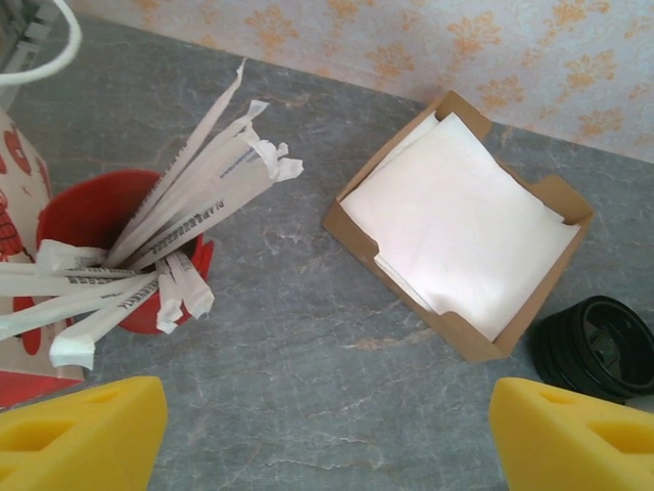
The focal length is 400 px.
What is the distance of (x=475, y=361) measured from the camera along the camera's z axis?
1.267ft

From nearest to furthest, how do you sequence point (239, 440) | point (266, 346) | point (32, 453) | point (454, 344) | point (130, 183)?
point (32, 453), point (130, 183), point (239, 440), point (266, 346), point (454, 344)

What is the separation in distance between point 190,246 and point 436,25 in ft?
1.140

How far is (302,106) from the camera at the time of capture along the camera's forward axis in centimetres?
46.5

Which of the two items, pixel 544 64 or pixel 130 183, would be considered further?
pixel 544 64

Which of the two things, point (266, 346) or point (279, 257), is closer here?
point (266, 346)

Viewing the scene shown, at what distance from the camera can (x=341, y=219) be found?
37.5 cm

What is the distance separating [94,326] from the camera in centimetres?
17.0

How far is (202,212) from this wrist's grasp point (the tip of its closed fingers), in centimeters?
18.5

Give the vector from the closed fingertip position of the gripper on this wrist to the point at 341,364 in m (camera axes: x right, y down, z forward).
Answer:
(0.017, 0.074, 0.275)

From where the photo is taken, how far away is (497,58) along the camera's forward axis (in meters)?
0.447

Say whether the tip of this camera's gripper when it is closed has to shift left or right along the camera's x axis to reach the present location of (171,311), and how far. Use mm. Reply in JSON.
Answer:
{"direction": "left", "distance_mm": 66}

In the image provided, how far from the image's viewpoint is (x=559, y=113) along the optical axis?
505mm

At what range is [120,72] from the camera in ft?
1.412

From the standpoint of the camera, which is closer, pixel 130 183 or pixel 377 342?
pixel 130 183

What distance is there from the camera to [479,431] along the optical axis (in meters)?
0.374

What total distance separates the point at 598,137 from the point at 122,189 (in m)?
0.581

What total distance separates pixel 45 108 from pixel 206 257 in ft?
0.885

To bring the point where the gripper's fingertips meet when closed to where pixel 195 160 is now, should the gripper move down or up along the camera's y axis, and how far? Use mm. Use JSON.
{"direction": "up", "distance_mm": 87}

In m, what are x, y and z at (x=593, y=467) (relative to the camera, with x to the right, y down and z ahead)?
(0.041, 0.033, 0.060)

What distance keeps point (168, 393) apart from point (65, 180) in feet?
0.724

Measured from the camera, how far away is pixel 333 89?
0.484 metres

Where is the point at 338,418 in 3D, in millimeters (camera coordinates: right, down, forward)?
(15, 151, 352)

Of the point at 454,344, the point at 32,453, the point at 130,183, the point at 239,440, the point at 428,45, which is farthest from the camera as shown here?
the point at 428,45

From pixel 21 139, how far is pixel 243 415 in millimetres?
290

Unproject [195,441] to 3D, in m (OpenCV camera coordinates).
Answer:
(-0.102, 0.157, 0.322)

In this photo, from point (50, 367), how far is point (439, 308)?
312 millimetres
